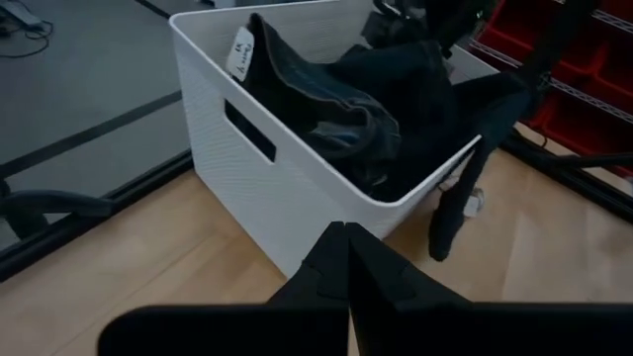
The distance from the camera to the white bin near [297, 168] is 24.8 centimetres.
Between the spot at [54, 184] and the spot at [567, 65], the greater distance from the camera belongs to the spot at [567, 65].
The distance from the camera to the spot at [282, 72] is 30.7 centimetres.
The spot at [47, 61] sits 178.8 centimetres from the camera.
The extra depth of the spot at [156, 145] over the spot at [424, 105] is 124.3 centimetres.
